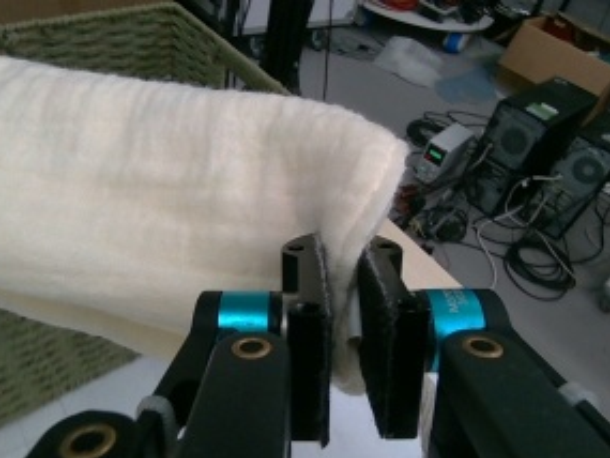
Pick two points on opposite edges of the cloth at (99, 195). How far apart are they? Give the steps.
Physical size ≈ 8.8 cm
Edges: (74, 329), (121, 79)
Size in pixels = √((121 − 74)² + (329 − 79)²) = 254 px
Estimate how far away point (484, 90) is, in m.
2.30
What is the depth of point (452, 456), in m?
0.07
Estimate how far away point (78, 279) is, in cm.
13.5
